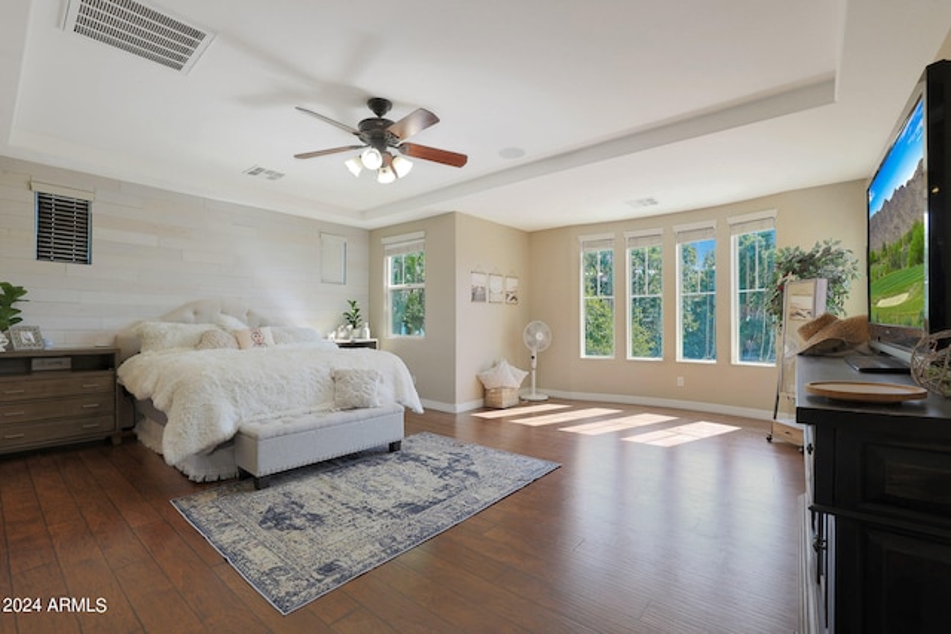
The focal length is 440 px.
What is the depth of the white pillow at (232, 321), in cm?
482.0
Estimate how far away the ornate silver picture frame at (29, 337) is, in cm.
365.6
